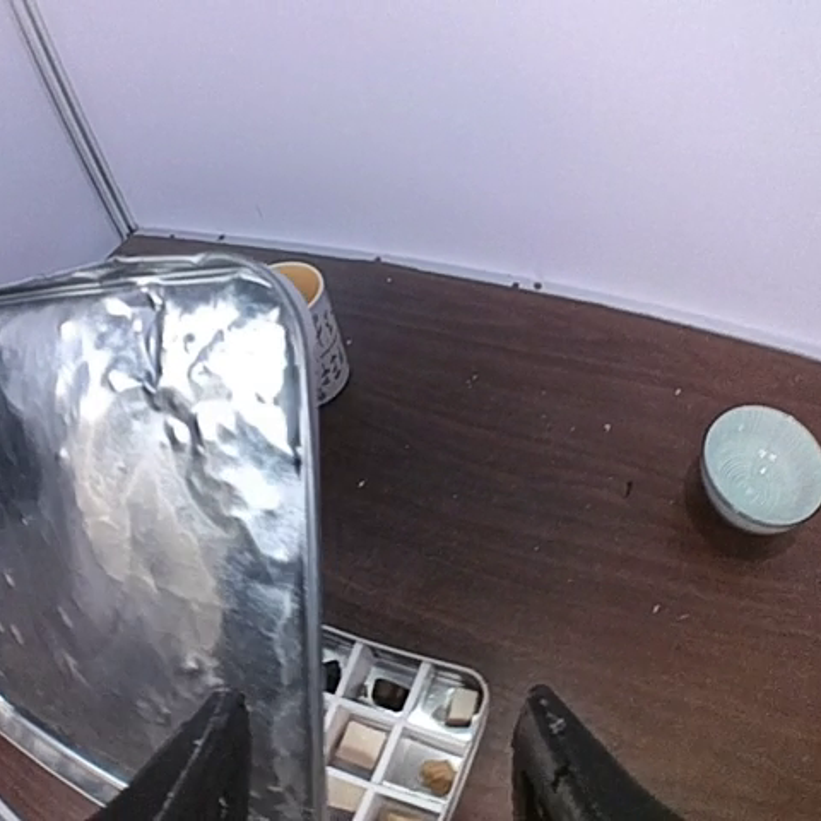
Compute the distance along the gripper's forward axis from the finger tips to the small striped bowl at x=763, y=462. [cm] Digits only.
28.9
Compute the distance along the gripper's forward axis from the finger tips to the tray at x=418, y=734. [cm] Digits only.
14.7
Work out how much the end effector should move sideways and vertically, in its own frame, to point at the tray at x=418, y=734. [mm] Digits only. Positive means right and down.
+27, +224
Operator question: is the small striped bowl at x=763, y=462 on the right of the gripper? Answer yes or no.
Yes.
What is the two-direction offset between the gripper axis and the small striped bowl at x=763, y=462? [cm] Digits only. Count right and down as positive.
+32.2, +11.7
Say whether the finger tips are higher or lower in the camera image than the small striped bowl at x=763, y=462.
Lower.
